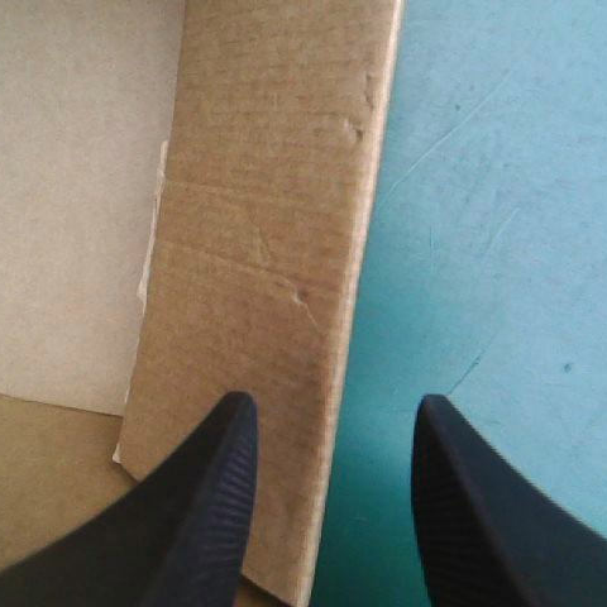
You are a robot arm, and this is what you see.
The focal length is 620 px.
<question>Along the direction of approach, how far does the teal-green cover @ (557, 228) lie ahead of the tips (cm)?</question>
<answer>14.5 cm</answer>
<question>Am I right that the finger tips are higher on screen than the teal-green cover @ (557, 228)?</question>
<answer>No</answer>
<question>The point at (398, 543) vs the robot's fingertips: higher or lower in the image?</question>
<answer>Lower</answer>
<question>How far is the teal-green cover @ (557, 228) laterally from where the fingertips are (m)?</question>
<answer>Right by 0.092 m</answer>
